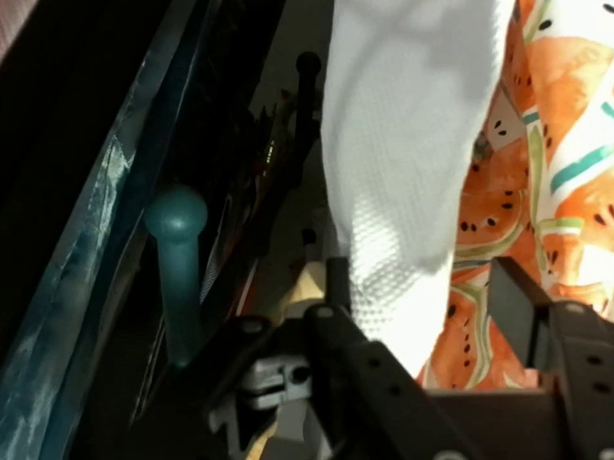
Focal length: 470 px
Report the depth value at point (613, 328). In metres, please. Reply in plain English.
That's 0.120 m.

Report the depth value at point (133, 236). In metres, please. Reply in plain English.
That's 0.246 m.

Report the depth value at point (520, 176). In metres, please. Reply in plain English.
That's 0.299 m.

